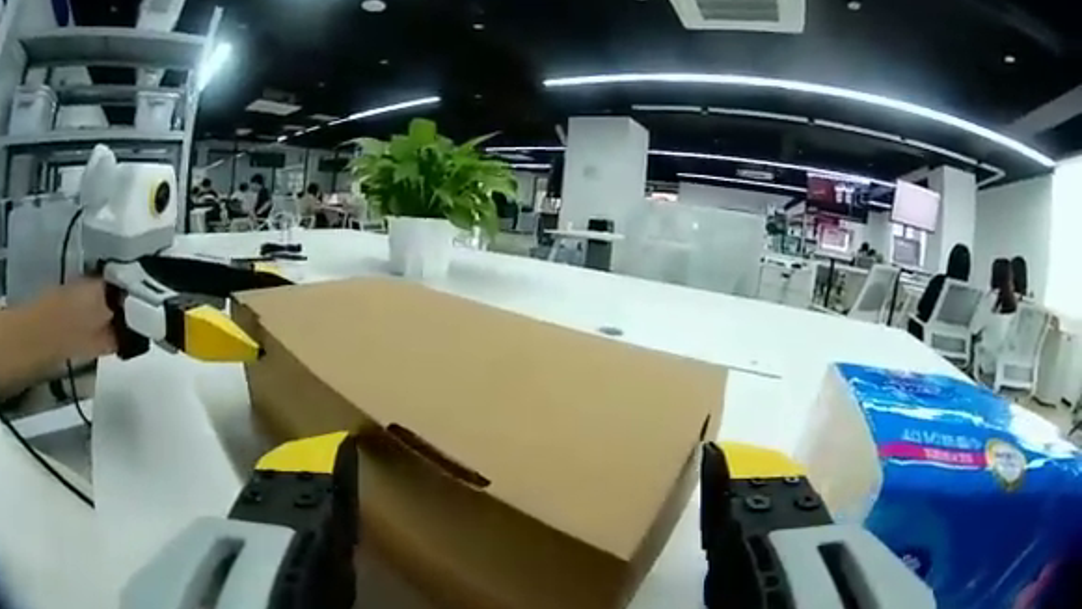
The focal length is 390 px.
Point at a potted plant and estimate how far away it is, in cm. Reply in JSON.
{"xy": [434, 187], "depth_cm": 75.8}
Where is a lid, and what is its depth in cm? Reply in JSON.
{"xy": [574, 425], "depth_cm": 12.1}
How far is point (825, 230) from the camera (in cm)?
255.1
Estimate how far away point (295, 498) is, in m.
0.067
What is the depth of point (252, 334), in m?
0.201
